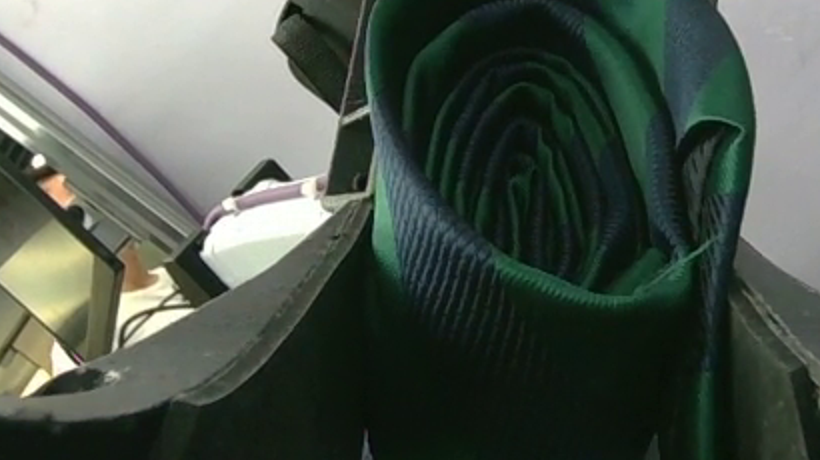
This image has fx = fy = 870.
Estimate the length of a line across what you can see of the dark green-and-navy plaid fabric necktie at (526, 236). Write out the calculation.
True size ≈ 5.0 cm
Endpoints: (372, 236), (736, 238)
Apparent size = √((736 − 372)² + (238 − 236)²) = 364 px
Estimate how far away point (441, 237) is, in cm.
10.9
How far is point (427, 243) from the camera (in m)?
0.110
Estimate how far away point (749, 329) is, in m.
0.096
